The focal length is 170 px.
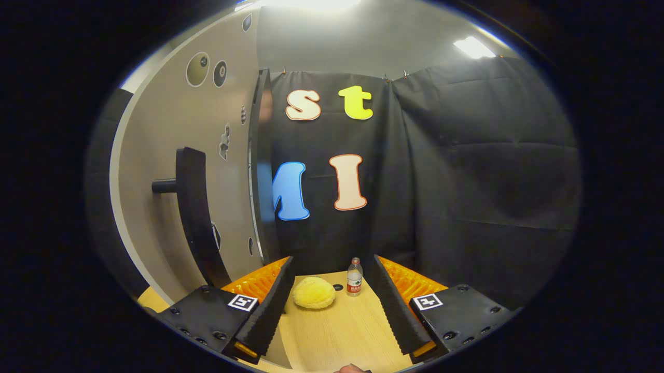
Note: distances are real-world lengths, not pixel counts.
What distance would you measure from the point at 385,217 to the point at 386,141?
46.5cm

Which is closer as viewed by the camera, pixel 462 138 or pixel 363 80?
pixel 462 138

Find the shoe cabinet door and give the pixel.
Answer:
(161, 171)

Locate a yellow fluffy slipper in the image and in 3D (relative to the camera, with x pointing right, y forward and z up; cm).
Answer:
(313, 293), at (-8.2, 50.3, -41.0)

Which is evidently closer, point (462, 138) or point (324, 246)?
point (462, 138)

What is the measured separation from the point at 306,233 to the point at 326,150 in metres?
0.468

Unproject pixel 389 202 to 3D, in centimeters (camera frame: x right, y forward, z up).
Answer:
(27.2, 85.1, -5.4)

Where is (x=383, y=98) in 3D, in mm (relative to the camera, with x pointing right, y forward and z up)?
(285, 856, 660)

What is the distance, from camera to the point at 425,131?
0.767m

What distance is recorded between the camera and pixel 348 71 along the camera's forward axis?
0.844 m

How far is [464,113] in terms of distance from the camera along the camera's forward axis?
529 millimetres

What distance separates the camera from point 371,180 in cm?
84.5

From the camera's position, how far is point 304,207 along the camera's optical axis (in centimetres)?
77.2

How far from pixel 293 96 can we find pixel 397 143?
64.1 cm

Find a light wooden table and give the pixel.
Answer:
(343, 332)

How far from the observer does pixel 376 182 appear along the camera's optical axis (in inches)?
33.56

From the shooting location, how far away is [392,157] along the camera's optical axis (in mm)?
847

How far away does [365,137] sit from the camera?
838 millimetres

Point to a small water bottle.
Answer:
(354, 277)

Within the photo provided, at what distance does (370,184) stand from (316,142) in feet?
1.175
